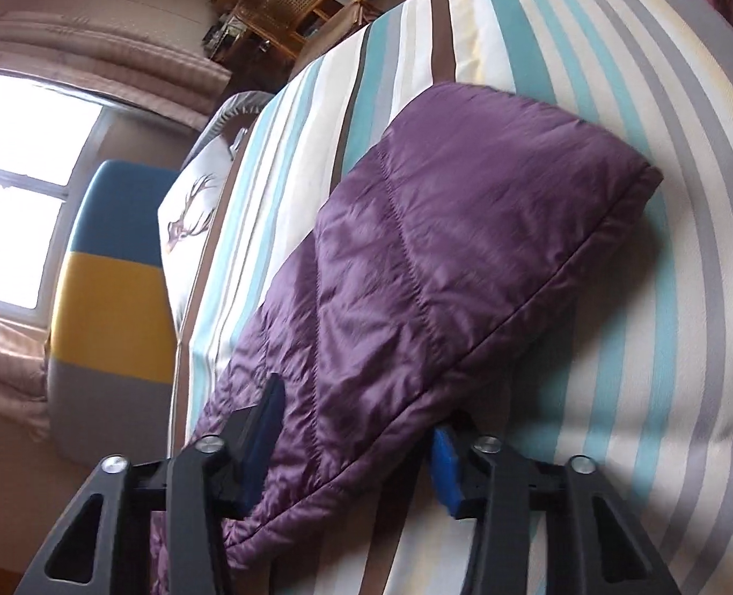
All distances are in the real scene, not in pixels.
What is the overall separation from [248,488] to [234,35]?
1549 mm

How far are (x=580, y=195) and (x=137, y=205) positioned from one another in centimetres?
120.0

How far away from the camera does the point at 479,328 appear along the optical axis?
0.325ft

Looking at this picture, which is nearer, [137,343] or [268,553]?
[268,553]

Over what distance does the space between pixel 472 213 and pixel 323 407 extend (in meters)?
0.10

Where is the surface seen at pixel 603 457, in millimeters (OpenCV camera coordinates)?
(76, 51, 75)

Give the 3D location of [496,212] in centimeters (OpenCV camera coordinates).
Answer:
(4.4, -2.9, 10.3)

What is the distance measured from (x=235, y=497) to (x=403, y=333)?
0.08 meters

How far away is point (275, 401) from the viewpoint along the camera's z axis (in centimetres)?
11.0

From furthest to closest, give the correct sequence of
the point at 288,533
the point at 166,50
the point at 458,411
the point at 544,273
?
the point at 166,50 → the point at 288,533 → the point at 458,411 → the point at 544,273

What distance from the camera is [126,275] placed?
0.86 m

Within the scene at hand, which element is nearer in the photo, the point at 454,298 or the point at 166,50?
the point at 454,298

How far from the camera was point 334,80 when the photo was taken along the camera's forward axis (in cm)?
25.2

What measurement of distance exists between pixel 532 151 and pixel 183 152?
4.951 ft

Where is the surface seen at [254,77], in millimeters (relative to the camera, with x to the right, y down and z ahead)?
(-483, -969, 1153)

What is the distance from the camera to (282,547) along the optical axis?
5.44 inches

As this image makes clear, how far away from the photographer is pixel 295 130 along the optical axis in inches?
10.64

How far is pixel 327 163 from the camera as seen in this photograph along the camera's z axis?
8.62 inches

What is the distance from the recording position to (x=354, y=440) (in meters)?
0.12

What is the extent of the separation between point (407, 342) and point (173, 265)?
71.8 centimetres

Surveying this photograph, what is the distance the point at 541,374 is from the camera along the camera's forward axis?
0.10 meters

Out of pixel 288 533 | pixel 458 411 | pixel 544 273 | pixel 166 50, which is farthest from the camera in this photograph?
pixel 166 50

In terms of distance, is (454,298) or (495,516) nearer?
(495,516)
